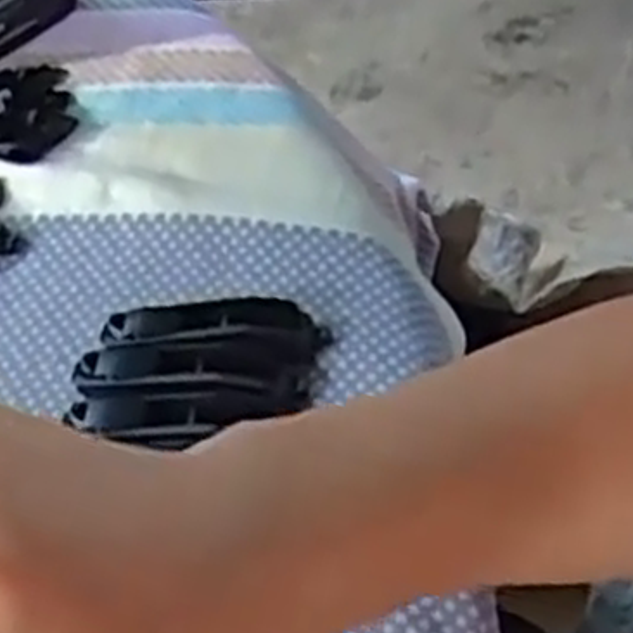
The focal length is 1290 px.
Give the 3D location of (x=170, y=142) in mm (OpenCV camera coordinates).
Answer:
(-60, -71, 524)

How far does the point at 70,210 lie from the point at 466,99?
51.82 inches

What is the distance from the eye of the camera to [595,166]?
1668 mm

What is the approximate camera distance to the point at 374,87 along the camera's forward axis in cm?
181.7

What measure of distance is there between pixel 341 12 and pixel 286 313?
152.4 centimetres

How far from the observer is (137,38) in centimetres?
57.7

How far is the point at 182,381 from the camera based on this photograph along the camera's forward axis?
1.375 feet

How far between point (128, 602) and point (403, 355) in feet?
0.726

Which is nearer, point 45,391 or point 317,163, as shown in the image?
point 45,391

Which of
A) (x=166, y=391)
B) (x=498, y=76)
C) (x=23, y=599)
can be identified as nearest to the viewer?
(x=23, y=599)

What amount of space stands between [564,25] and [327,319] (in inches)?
60.80

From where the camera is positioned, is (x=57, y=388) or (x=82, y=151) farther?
(x=82, y=151)

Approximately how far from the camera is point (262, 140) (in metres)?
0.516

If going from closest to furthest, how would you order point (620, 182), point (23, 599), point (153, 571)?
point (23, 599) → point (153, 571) → point (620, 182)

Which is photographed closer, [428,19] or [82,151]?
[82,151]

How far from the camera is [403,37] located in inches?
73.05

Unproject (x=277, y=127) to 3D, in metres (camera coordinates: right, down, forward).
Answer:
(-0.016, -0.077, 0.520)

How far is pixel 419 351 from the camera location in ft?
1.464

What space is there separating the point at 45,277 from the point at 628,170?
130.7cm

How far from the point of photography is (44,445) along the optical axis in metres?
0.253

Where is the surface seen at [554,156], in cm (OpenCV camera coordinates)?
(30.9, -20.8, 167.2)

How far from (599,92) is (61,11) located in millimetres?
1323

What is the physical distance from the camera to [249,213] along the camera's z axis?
0.485 meters
